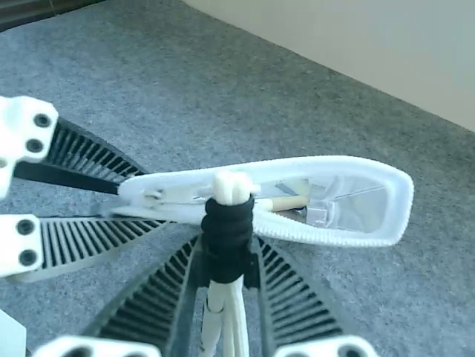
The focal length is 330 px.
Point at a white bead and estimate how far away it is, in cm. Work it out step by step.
Pixel: (231, 186)
Endpoints: (234, 204), (236, 172)
Size in pixels = √((236 - 234)² + (204 - 172)²) = 32 px
Real size ≈ 1.0 cm
Depth = focal length · real size / size in pixels = 330 · 1.0 / 32 = 10.3 cm
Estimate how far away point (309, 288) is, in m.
0.097
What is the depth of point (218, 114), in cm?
44.2
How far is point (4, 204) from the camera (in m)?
0.333
